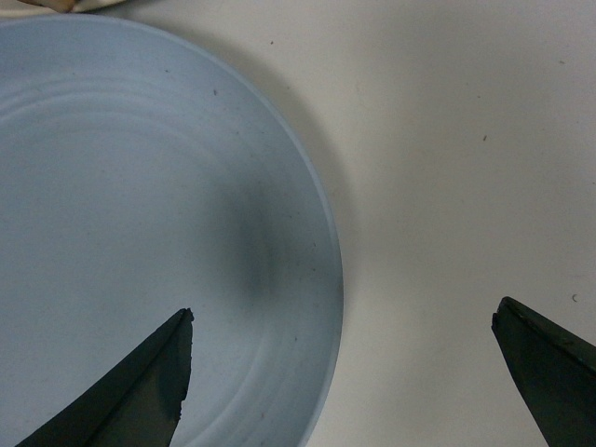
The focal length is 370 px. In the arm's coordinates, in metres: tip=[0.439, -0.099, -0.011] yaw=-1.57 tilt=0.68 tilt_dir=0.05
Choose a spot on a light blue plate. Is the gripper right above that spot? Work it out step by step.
Light blue plate: at (160, 193)
Going straight down, the gripper lands at: (321, 303)
Offset right in the picture: about -0.073 m
Offset up in the picture: about 0.047 m
Picture right, in the arm's axes = (cos(yaw), sin(yaw)) = (cos(-1.57), sin(-1.57)) = (0.001, -1.000)
Picture up, in the arm's axes = (-sin(yaw), cos(yaw)) = (1.000, 0.001)
Move = offset right * picture right + offset up * picture up = -0.073 * (0.001, -1.000) + 0.047 * (1.000, 0.001) = (0.047, 0.073) m
New position = tip + move = (0.439, -0.099) + (0.047, 0.073) = (0.486, -0.026) m
Distance to move = sqrt(0.047^2 + 0.073^2) = 0.087 m
Lined up (within 0.02 m)? 0.087 >= 0.02, so no
